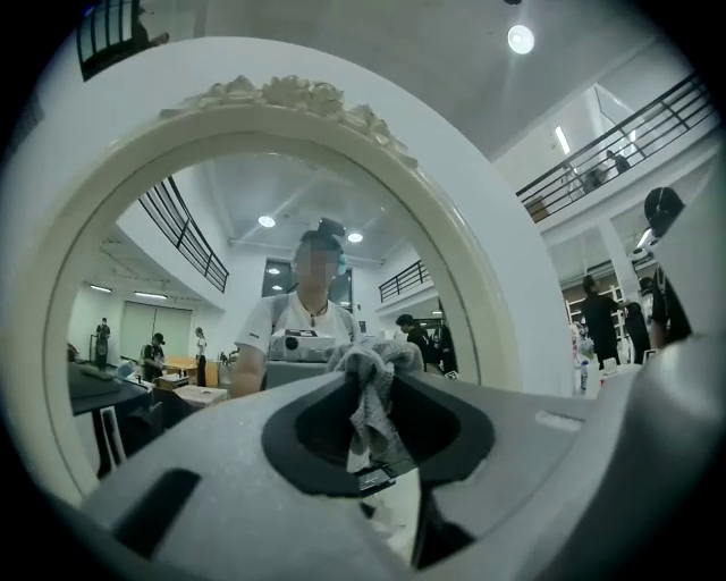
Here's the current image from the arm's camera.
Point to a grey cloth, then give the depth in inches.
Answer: (368, 392), 3.6 inches
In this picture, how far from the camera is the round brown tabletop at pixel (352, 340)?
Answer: not in frame
